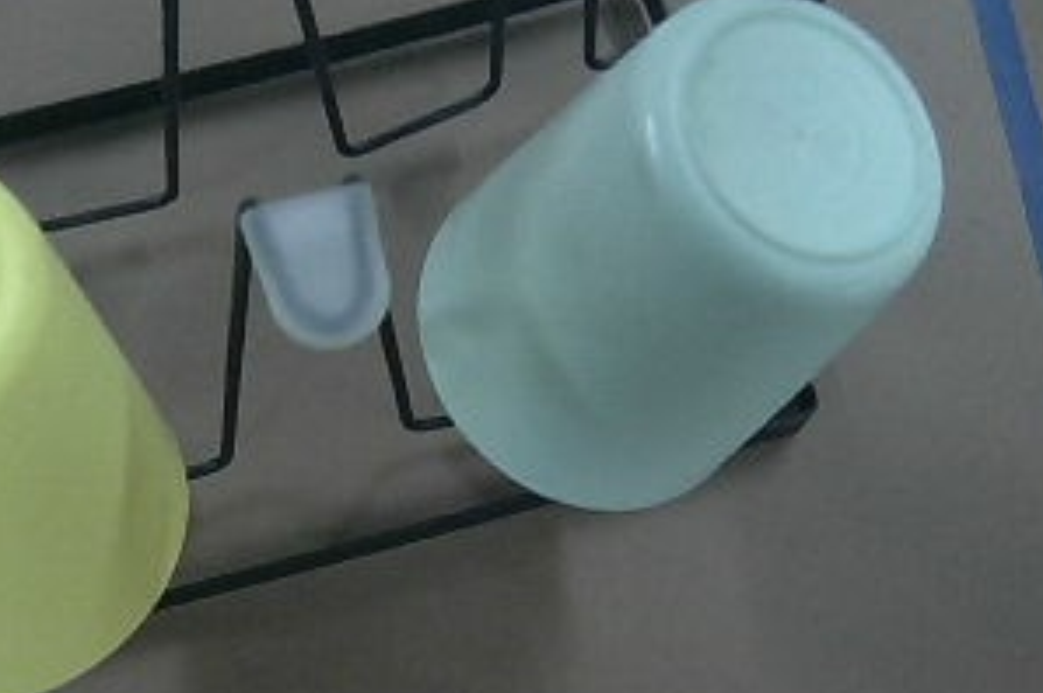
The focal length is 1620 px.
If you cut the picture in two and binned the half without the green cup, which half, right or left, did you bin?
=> Left
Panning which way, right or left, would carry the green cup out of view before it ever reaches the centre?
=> Left
